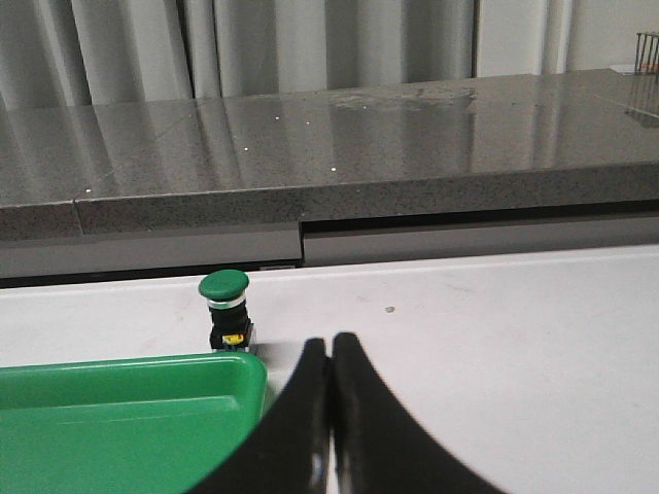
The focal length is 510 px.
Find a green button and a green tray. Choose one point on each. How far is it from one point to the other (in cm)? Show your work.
Green button: at (222, 285), depth ≈ 38.7 cm
Green tray: at (142, 424), depth ≈ 36.9 cm
Offset in the image plane ≈ 11.2 cm
Depth offset = 38.7 − 36.9 = 1.8 cm
Straight-line distance = √(offset in the image plane² + depth offset²) = √(11.2² + 1.8²) = 11.3 cm
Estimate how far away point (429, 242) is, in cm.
56.0
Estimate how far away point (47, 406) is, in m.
0.388
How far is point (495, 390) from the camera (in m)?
0.375
